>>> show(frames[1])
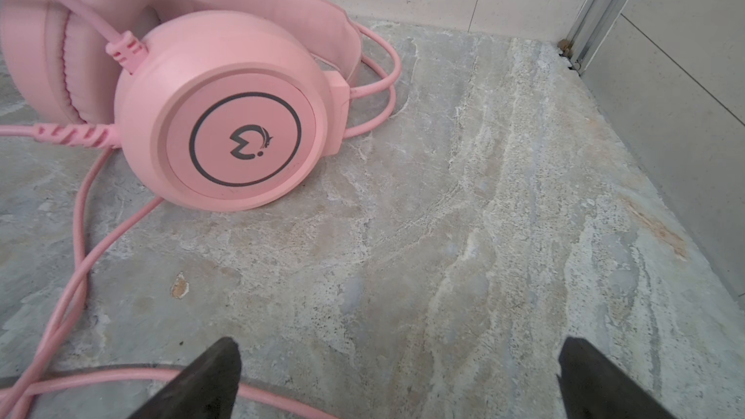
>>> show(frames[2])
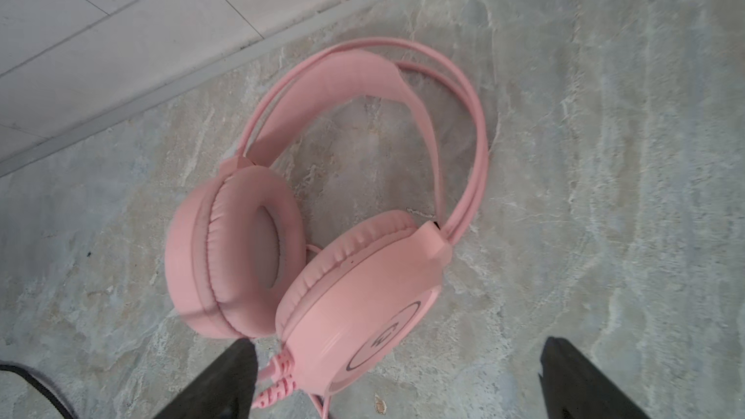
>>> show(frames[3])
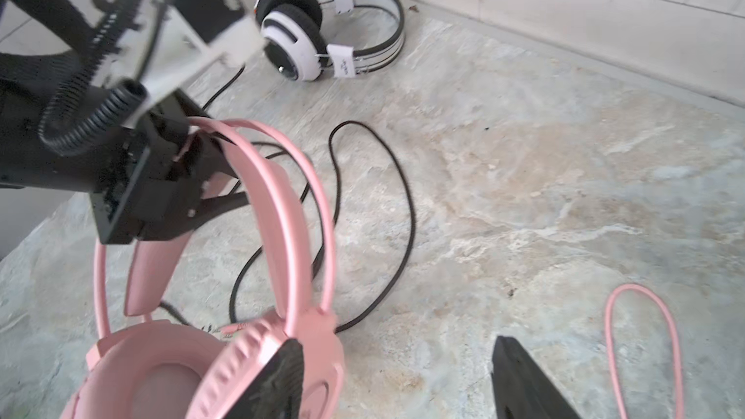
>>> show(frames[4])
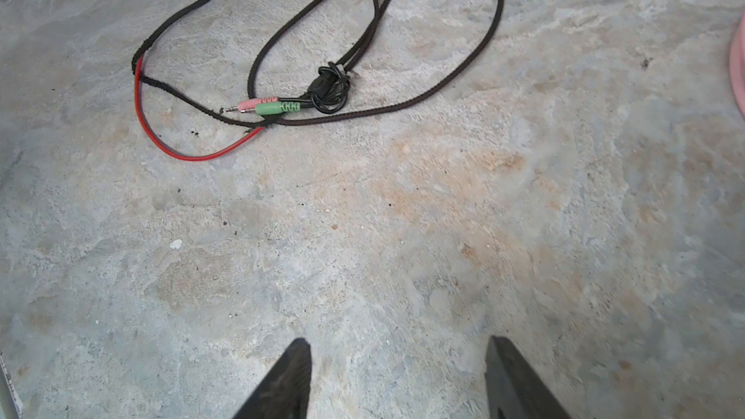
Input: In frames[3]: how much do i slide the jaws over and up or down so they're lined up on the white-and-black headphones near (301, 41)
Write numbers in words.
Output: left twelve centimetres; up three centimetres
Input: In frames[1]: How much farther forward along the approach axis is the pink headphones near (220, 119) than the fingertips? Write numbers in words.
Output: eight centimetres
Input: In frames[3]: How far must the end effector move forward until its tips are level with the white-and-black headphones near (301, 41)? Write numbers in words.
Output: forty centimetres
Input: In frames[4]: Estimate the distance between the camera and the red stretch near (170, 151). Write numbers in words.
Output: twenty-seven centimetres
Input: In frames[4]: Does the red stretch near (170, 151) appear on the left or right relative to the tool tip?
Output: left
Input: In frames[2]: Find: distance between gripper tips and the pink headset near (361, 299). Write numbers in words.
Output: six centimetres
